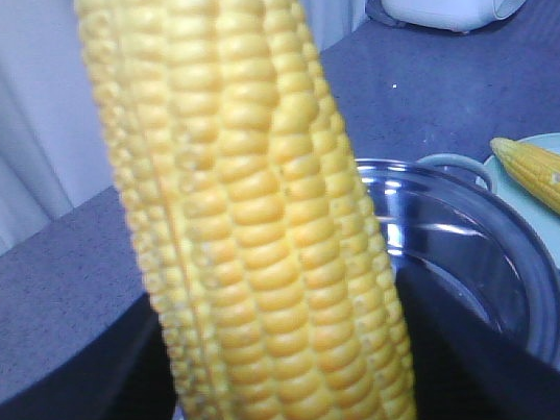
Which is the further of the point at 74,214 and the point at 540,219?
the point at 74,214

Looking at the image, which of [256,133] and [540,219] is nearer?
[256,133]

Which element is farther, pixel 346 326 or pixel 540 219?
pixel 540 219

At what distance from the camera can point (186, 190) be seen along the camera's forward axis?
0.084 m

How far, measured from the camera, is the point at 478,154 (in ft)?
1.904

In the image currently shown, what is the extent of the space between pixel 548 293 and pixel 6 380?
46.2 cm

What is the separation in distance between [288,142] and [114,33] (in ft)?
0.110

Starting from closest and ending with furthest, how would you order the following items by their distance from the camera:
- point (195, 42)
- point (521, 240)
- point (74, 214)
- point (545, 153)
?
point (195, 42) < point (521, 240) < point (545, 153) < point (74, 214)

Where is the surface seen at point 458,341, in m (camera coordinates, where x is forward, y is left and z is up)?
(0.084, -0.029, -0.021)

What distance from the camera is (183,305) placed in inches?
3.54

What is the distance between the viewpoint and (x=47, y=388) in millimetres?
76

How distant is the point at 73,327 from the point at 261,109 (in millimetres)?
497

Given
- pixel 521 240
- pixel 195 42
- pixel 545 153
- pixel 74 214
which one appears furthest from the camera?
pixel 74 214

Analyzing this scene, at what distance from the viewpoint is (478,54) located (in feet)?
2.377

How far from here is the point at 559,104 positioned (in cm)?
61.6

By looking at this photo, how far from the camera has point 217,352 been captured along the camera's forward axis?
0.292 ft

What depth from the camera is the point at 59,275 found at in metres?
0.572

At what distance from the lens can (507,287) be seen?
341 millimetres

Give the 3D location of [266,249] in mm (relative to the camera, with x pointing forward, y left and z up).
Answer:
(85, 2, -7)

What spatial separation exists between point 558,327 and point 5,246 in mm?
577

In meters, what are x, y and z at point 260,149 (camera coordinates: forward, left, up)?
(0.083, 0.003, 0.010)

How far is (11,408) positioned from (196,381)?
3.0 cm

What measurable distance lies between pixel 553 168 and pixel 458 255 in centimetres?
17.0
